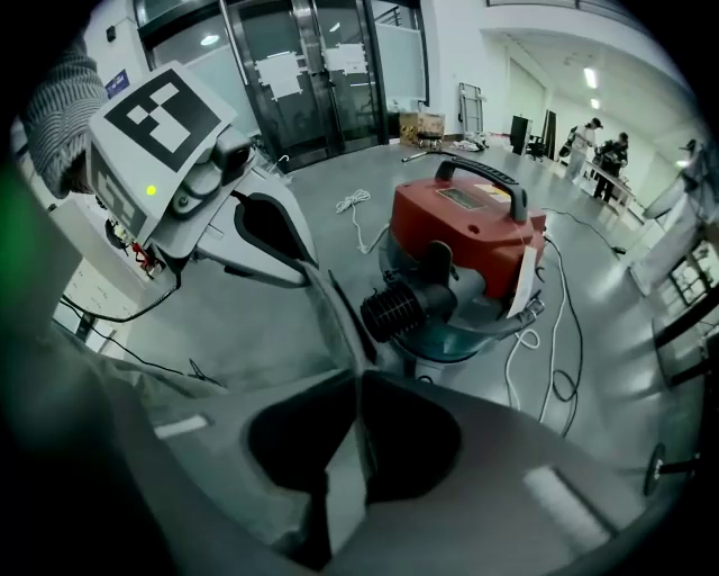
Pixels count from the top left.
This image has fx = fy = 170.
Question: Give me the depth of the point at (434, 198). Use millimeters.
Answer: 188 mm

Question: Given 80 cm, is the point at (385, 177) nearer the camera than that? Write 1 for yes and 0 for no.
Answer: 0

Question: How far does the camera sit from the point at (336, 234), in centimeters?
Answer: 88.8 cm

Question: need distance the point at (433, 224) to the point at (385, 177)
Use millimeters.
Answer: 1448 mm

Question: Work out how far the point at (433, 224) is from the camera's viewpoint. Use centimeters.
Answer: 16.6 cm

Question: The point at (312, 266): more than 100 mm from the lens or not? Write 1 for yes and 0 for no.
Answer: 1

